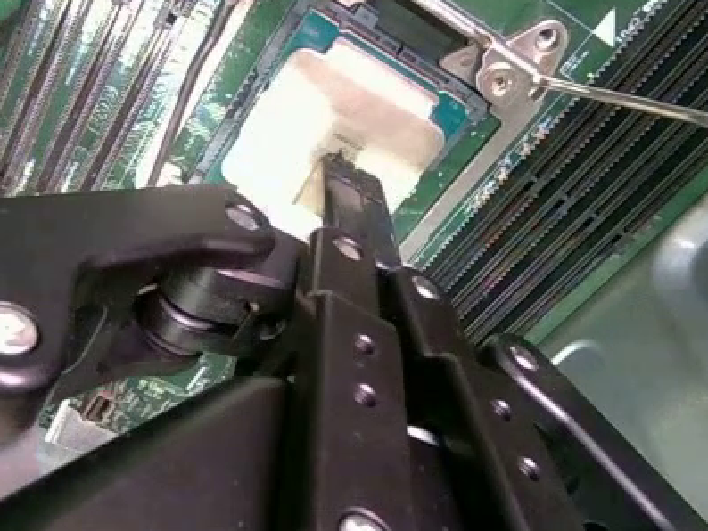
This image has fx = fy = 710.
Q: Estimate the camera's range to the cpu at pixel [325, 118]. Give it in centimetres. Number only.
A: 16.1
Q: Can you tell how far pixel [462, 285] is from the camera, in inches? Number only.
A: 8.0
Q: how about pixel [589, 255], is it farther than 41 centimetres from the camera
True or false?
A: False
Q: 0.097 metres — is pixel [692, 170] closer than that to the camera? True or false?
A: False
